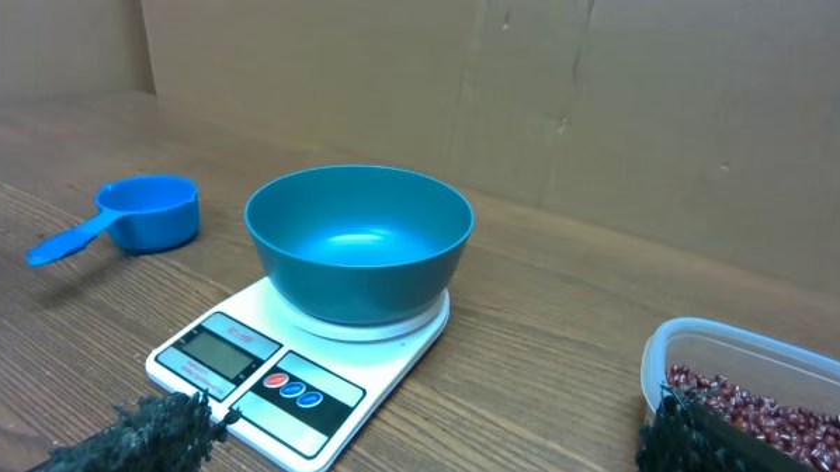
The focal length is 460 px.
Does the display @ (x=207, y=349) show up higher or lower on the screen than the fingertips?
Higher
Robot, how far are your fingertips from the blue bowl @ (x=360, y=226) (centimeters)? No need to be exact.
34 cm
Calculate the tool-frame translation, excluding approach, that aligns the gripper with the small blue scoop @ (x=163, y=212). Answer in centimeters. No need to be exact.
Left by 25 cm, down by 7 cm
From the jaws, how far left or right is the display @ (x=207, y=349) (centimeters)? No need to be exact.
Left by 16 cm
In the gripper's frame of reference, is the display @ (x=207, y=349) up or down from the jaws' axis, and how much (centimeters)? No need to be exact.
Down by 12 cm
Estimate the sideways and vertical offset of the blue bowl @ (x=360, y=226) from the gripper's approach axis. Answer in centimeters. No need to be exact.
Left by 7 cm, down by 8 cm
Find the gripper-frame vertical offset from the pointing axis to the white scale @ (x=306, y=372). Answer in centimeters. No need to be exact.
Down by 13 cm
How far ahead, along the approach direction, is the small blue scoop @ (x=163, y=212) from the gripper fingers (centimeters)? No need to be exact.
33 cm
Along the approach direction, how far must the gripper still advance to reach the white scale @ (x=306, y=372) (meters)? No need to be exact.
0.17 m
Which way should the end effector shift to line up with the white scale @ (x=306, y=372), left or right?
Left
